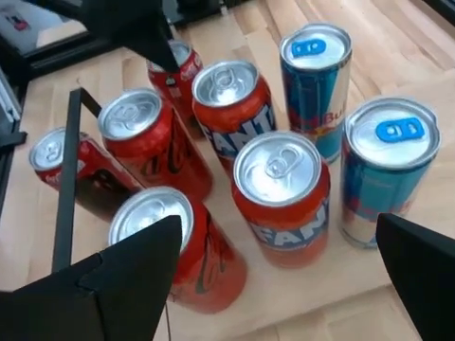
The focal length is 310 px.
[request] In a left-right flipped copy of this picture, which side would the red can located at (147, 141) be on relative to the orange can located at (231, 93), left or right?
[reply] right
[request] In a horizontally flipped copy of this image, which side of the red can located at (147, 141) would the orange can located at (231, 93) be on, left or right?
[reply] left
